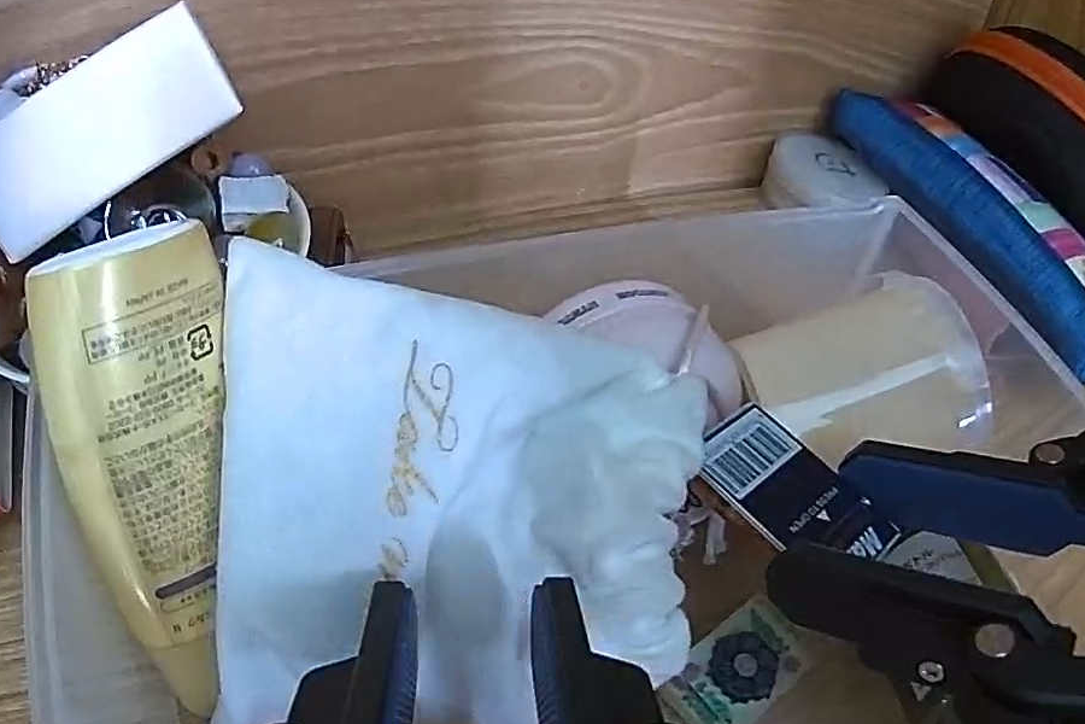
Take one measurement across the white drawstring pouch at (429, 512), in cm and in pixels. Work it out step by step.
Actual span ≈ 8.3 cm
Edges: (222, 498), (674, 529)
Apparent span = √((674 − 222)² + (529 − 498)²) = 453 px
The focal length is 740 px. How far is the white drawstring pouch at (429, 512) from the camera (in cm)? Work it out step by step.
Distance = focal length × actual span / apparent span = 740 × 8.3 / 453 = 13.6 cm
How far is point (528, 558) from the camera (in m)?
0.13
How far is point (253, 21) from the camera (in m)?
0.21
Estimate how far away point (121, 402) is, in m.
0.12
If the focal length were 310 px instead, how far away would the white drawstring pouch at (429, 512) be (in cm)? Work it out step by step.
Distance = focal length × actual span / apparent span = 310 × 8.3 / 453 = 5.7 cm
